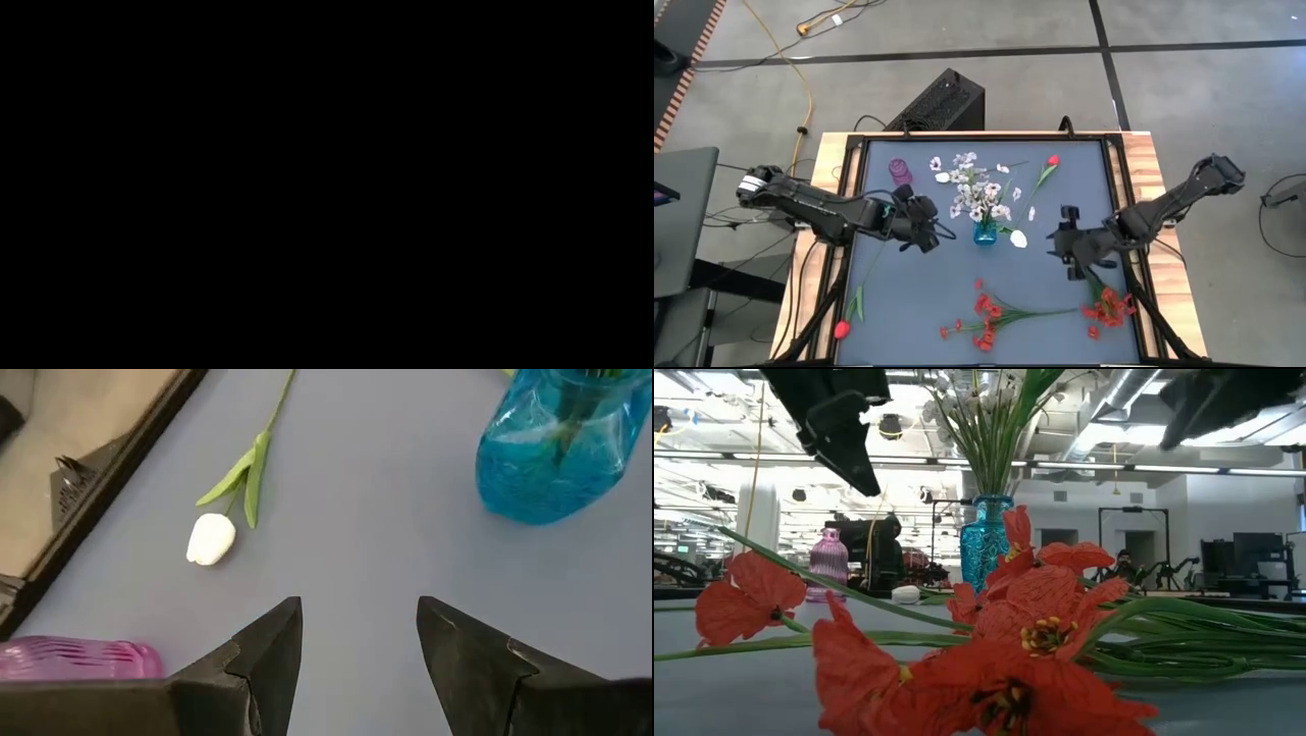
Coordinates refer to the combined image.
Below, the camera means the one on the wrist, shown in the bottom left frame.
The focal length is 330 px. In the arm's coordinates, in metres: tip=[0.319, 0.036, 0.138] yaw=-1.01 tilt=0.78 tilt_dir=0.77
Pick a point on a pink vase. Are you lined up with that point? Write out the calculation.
Pink vase: at (76, 659)
Where the gripper would land if lowered straight down: (385, 660)
Error right in the picture ≈ -0.205 m
Error up in the picture ≈ -0.003 m
Picture right, in the arm's axes = (cos(yaw), sin(yaw)) = (cos(-1.01), sin(-1.01)) = (0.532, -0.847)
Picture up, in the arm's axes = (-sin(yaw), cos(yaw)) = (0.847, 0.532)
Move = error right * picture right + error up * picture up = -0.205 * (0.532, -0.847) + (-0.003) * (0.847, 0.532) = (-0.112, 0.172) m
Goal = tip + move = (0.319, 0.036) + (-0.112, 0.172) = (0.207, 0.208) m
Length of the move = sqrt((-0.112)^2 + 0.172^2) = 0.205 m
Lined up (within 0.02 m)? 0.205 >= 0.02, so no
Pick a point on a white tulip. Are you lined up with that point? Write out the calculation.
White tulip: at (212, 538)
Where the gripper would land if lowered straight down: (385, 660)
Error right in the picture ≈ -0.137 m
Error up in the picture ≈ 0.100 m
Picture right, in the arm's axes = (cos(yaw), sin(yaw)) = (cos(-1.01), sin(-1.01)) = (0.532, -0.847)
Picture up, in the arm's axes = (-sin(yaw), cos(yaw)) = (0.847, 0.532)
Move = error right * picture right + error up * picture up = -0.137 * (0.532, -0.847) + 0.100 * (0.847, 0.532) = (0.012, 0.169) m
Goal = tip + move = (0.319, 0.036) + (0.012, 0.169) = (0.331, 0.205) m
Length of the move = sqrt(0.012^2 + 0.169^2) = 0.169 m
Lined up (within 0.02 m)? 0.169 >= 0.02, so no
